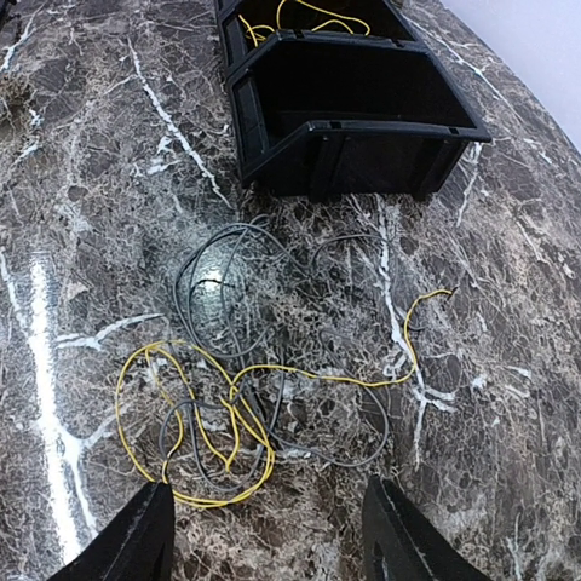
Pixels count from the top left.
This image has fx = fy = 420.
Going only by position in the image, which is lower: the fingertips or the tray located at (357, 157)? the fingertips
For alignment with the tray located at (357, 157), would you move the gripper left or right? right
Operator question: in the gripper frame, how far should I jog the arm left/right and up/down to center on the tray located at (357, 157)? 2.4 in to the right / 2.1 in up
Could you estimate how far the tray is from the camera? approx. 10.7 in
